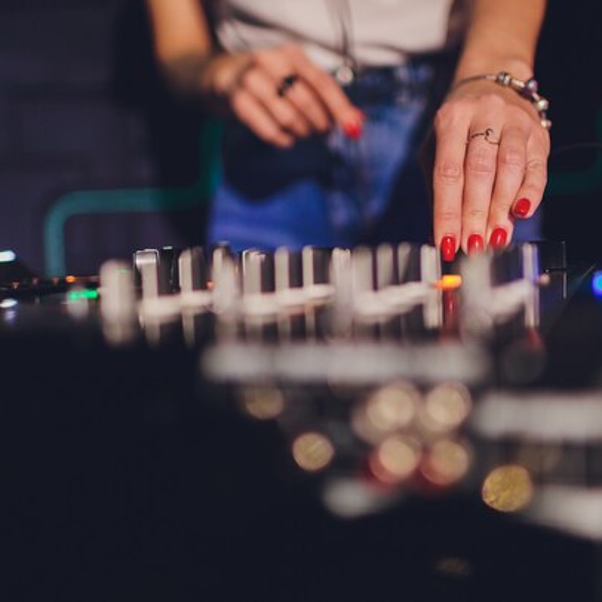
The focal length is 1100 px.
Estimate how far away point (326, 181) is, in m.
1.010
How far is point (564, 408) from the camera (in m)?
0.420
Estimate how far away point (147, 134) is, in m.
1.138
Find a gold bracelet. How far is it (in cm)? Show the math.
Pixel: (518, 88)
Edge pixels: (469, 76), (547, 106)
Apparent span = √((547 − 469)² + (106 − 76)²) = 84 px
True span ≈ 6.3 cm
Distance = focal length × true span / apparent span = 1100 × 6.3 / 84 = 82.5 cm
